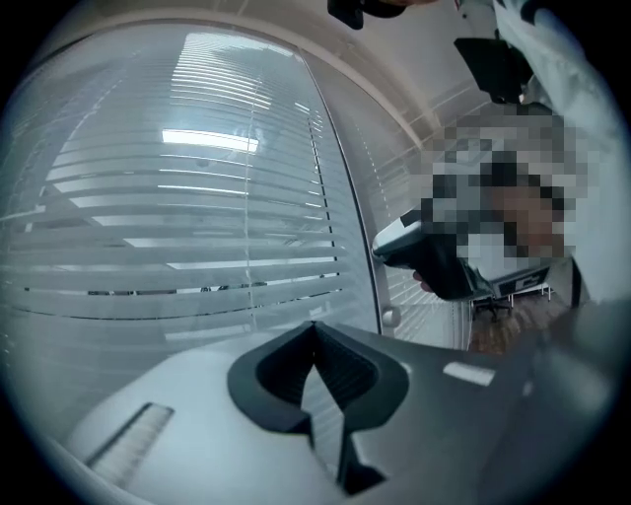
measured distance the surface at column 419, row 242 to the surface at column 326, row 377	15 cm.
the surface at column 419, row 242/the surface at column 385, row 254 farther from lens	The surface at column 385, row 254.
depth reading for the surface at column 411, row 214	14 cm.
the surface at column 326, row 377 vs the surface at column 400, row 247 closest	The surface at column 326, row 377.
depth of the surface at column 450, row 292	13 cm.
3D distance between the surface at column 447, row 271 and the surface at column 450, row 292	3 cm.
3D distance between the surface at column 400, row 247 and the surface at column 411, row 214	4 cm.
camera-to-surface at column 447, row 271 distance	13 cm.
